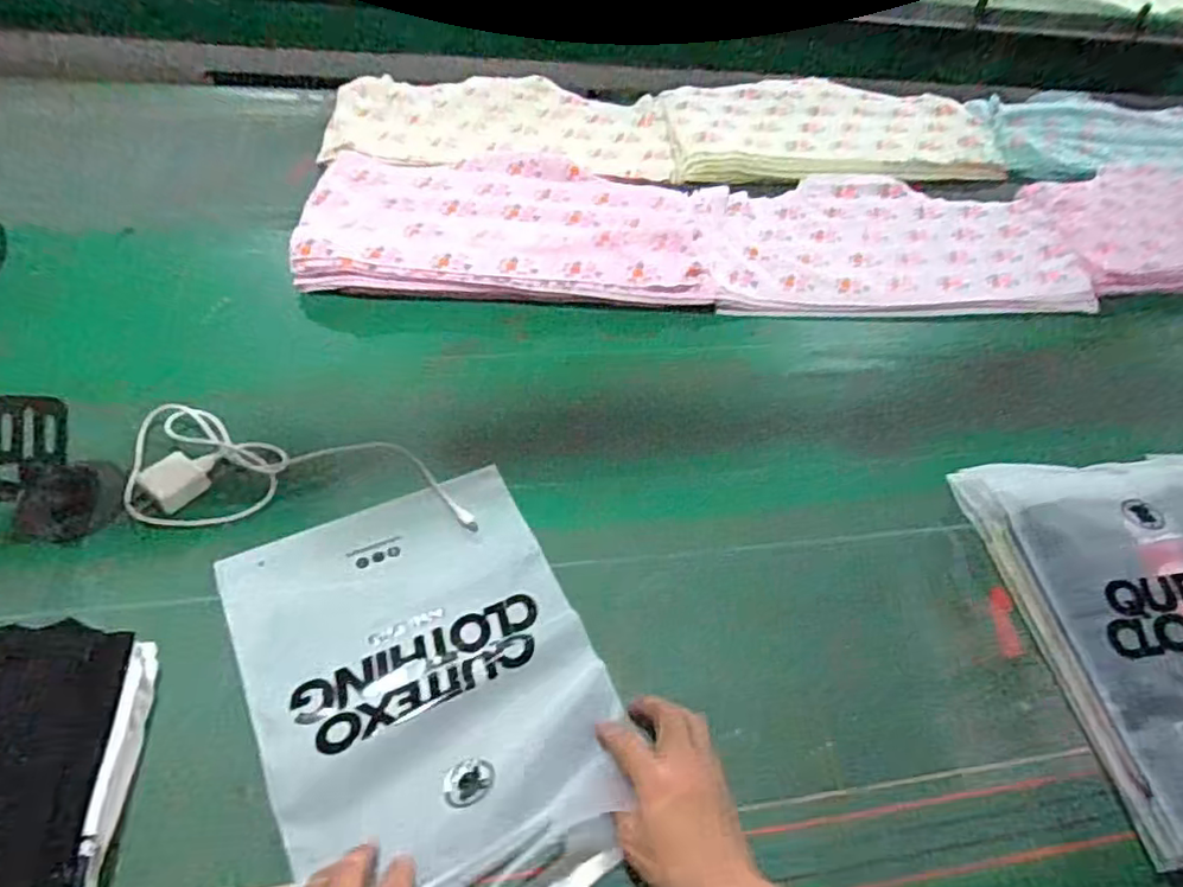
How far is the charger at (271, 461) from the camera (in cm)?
65.0
